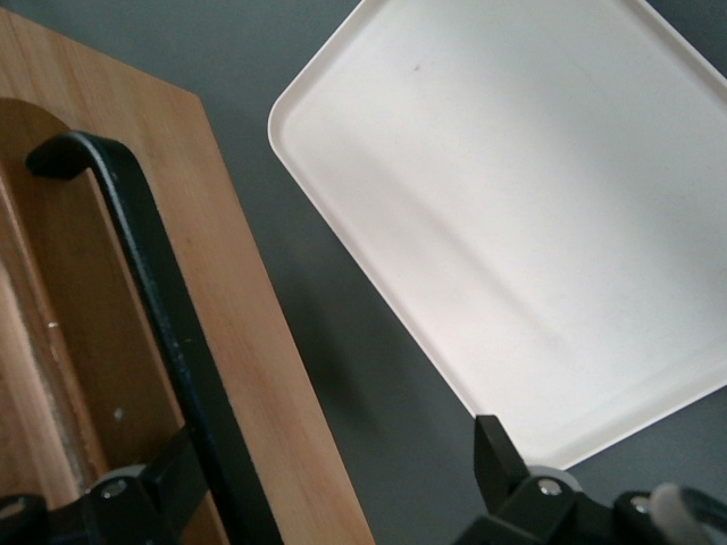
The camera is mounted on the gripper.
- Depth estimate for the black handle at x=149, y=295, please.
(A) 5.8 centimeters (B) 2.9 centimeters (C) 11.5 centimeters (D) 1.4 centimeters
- (C)
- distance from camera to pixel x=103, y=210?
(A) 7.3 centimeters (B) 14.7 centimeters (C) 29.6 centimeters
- (B)
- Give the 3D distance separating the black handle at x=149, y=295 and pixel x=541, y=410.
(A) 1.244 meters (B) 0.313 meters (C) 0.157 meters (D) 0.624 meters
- (B)
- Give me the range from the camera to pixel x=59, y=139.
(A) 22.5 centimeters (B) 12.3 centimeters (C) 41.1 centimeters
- (B)
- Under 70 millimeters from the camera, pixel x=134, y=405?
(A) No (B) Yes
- (A)
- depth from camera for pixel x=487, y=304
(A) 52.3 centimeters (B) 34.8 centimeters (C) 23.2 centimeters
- (B)
